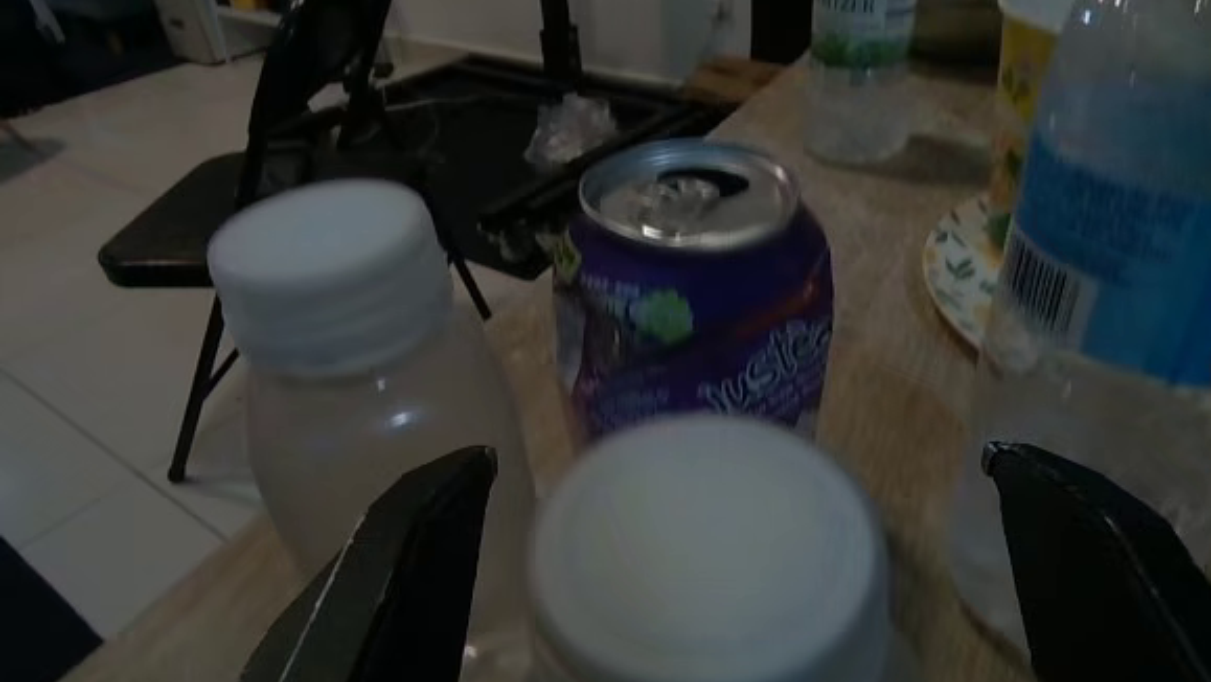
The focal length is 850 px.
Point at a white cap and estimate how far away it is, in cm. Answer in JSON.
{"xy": [331, 277], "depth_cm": 13.2}
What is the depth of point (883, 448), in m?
0.263
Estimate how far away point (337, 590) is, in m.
0.075
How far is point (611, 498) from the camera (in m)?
0.097
